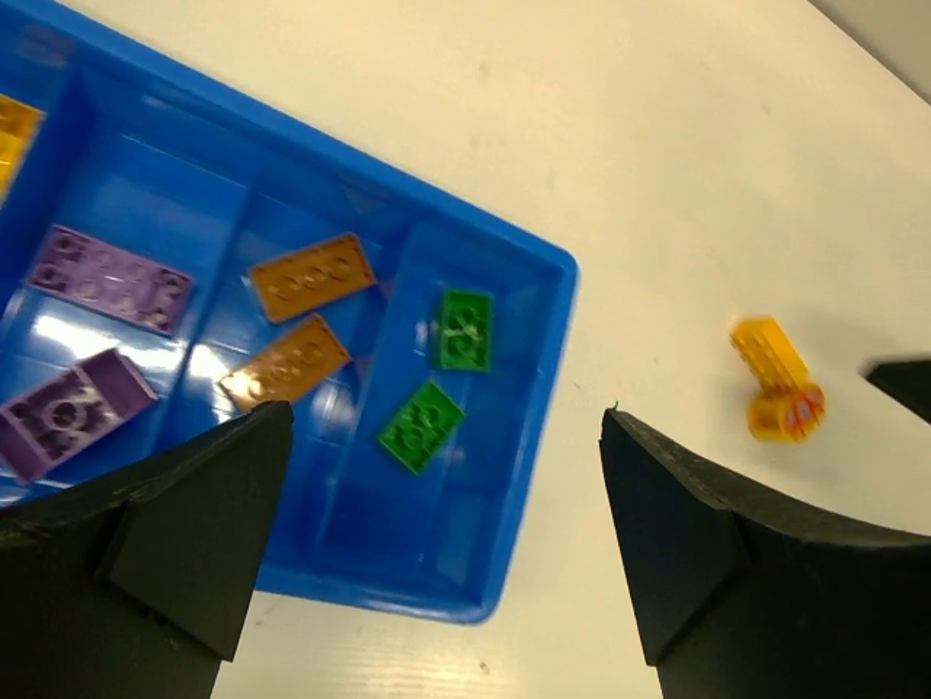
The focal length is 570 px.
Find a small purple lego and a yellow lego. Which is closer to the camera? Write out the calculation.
Small purple lego: pixel (82, 270), depth ≈ 26.5 cm
Yellow lego: pixel (758, 338), depth ≈ 46.1 cm
Compare the depths: 26.5 < 46.1
Closer: small purple lego
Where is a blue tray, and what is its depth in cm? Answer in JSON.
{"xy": [150, 159], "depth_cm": 29.6}
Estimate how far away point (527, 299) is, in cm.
33.6
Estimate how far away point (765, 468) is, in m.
0.49
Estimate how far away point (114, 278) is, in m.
0.27
